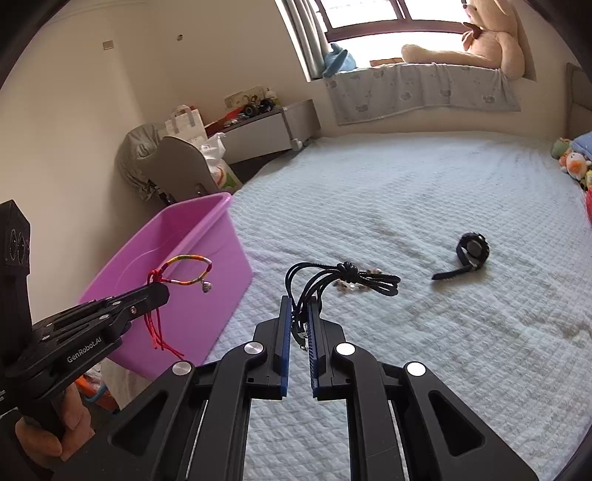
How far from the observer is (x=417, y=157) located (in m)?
0.72

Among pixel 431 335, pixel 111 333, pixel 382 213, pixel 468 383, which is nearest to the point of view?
pixel 111 333

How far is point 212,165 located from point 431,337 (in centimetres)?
103.8

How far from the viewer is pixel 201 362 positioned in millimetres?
336

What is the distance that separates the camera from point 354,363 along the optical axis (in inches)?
2.71

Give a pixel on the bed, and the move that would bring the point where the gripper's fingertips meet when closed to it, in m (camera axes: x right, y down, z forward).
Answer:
(426, 192), offset (0.345, -0.197, 0.398)

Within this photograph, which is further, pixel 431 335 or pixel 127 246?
pixel 127 246

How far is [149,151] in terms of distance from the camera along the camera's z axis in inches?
38.49

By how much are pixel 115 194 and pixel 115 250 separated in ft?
1.15

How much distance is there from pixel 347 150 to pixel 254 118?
46.3 cm

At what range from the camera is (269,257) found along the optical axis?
51.7 centimetres

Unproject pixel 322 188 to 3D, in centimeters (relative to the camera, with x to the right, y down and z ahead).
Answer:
(8.0, -20.9, 71.3)

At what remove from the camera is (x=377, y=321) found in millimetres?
318

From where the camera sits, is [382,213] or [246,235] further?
[246,235]

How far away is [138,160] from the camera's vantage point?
2.727ft

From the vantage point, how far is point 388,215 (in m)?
0.50

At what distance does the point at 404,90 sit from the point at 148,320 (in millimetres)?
1380

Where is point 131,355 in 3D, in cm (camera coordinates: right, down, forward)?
(-21.2, 13.1, 21.3)
